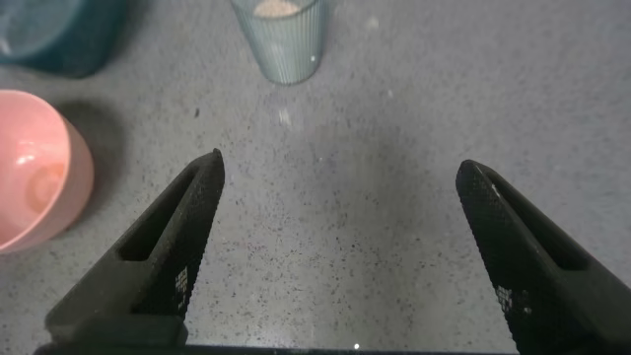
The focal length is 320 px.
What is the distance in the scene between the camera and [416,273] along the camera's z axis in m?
0.298

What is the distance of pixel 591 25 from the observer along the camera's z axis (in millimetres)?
365

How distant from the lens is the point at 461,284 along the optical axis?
0.295m

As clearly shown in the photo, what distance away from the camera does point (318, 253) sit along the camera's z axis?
30.6cm

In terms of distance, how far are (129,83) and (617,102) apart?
53.6 centimetres

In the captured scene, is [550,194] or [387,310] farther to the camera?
[550,194]

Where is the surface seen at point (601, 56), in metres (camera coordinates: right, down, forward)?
(0.322, -0.139, 0.353)

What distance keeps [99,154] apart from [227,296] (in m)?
0.207

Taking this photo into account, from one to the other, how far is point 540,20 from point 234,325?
47.1cm

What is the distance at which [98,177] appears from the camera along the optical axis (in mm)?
334

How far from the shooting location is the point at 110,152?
1.120ft

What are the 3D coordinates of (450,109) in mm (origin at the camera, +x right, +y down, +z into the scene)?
(147, -76, 342)

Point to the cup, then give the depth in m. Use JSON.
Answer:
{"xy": [281, 37], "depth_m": 0.275}

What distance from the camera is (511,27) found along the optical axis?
36.7 centimetres

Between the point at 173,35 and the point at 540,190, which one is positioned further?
the point at 173,35

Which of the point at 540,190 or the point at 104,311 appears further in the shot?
the point at 540,190

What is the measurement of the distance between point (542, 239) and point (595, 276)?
0.014 m

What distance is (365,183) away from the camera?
323 millimetres
